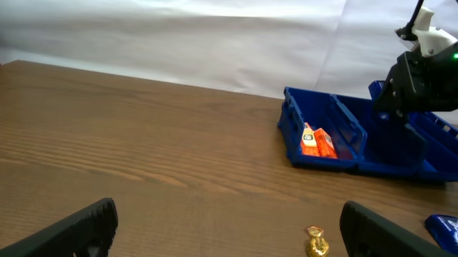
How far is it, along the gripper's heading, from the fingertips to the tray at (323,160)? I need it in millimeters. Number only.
242

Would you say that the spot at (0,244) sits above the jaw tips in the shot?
no

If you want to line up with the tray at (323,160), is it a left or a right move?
right

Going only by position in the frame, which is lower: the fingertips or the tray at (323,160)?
the fingertips

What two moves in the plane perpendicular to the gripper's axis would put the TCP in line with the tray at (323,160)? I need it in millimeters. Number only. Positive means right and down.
141, 134

